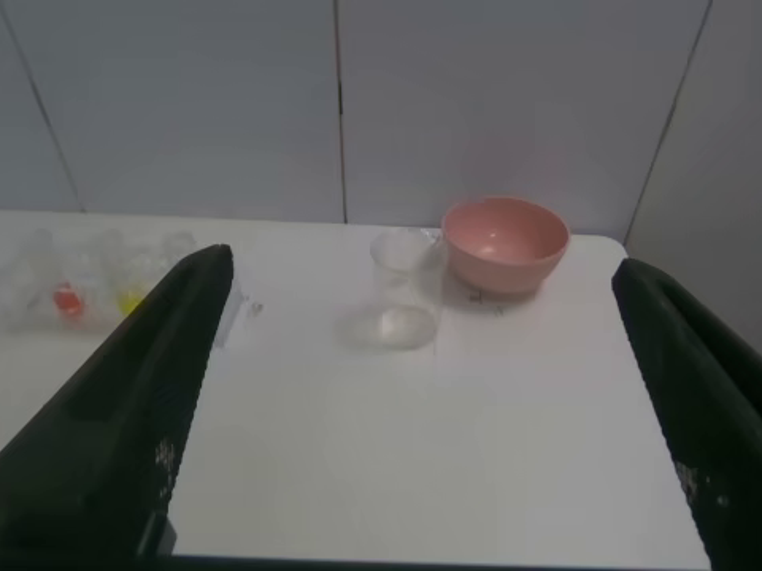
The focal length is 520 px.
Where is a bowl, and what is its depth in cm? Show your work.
Pixel: (505, 240)
Endpoints: (446, 248), (567, 248)
Apparent span = 567 - 446 = 121 px
Real span ≈ 13.8 cm
Depth = focal length × real span / apparent span = 520 × 13.8 / 121 = 59.3 cm
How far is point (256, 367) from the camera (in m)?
0.533
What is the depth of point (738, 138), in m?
0.618
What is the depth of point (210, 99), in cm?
64.2
